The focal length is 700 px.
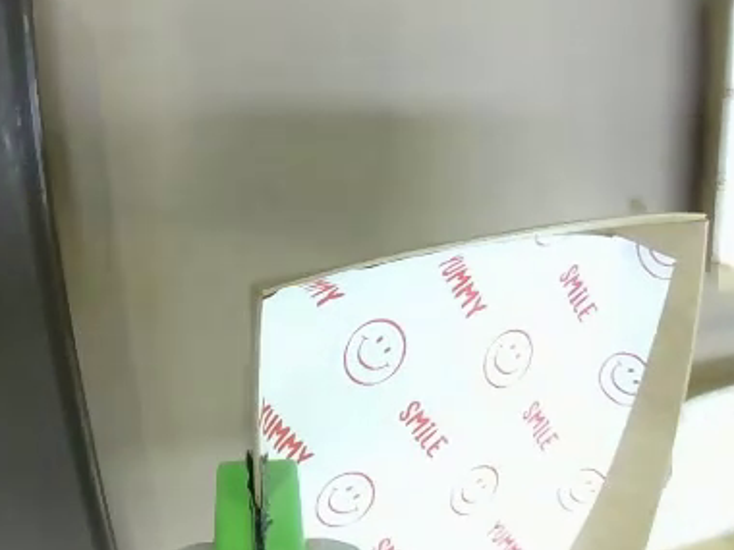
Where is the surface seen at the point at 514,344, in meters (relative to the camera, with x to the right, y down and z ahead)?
(0.040, 0.018, 0.186)

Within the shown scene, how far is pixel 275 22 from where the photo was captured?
264mm

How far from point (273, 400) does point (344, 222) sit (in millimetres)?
151

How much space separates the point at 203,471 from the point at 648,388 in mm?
213

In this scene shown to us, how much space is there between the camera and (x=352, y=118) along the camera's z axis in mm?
283

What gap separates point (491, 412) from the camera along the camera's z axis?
189 mm

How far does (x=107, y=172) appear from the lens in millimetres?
270

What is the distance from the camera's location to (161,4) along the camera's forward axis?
0.252 m

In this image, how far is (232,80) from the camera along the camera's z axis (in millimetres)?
268

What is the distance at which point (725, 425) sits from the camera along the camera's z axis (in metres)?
0.386

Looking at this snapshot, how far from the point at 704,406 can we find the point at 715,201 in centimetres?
12.5

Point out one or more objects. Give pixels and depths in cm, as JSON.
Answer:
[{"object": "paper-lined cardboard box", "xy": [481, 410], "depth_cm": 18.7}]

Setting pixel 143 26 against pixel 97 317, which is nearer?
pixel 143 26

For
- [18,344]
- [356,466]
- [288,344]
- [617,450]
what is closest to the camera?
[288,344]

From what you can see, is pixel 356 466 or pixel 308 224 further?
pixel 308 224

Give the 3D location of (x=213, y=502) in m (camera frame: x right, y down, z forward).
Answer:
(-0.075, 0.115, 0.333)

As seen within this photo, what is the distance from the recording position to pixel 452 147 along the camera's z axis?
0.970ft

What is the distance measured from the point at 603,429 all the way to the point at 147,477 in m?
0.219
